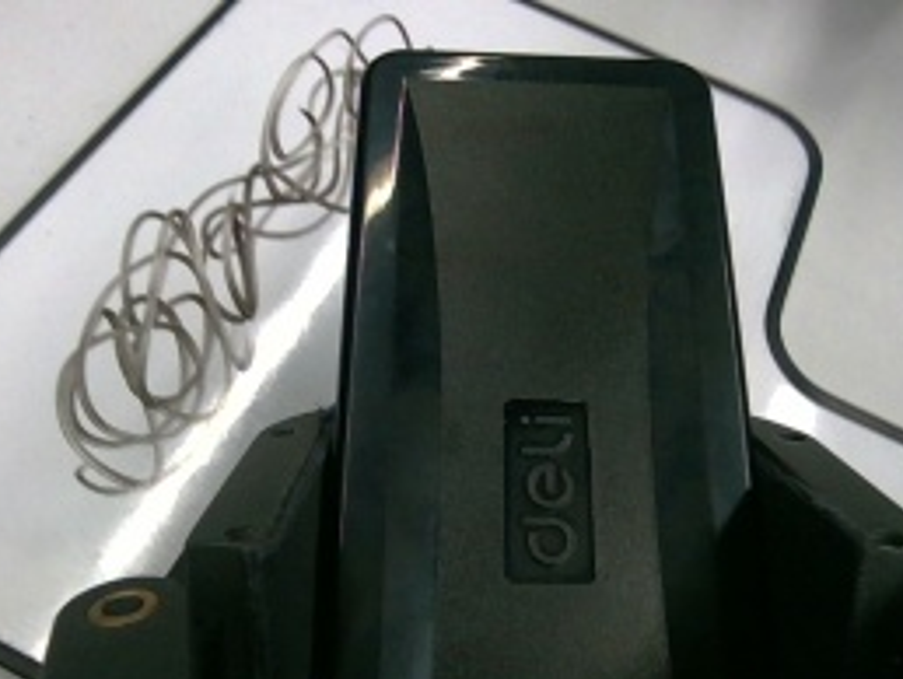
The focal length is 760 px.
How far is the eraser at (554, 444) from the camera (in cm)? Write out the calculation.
Real span ~ 4.3 cm
Edges: (341, 446), (744, 443)
Span in pixels = sqrt((744 - 341)**2 + (446 - 443)**2) = 403 px
Distance from the camera = focal length * real span / span in pixels = 760 * 4.3 / 403 = 8.1 cm
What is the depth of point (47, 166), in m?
0.18
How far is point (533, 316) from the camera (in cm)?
8.2
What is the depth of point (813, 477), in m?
0.08
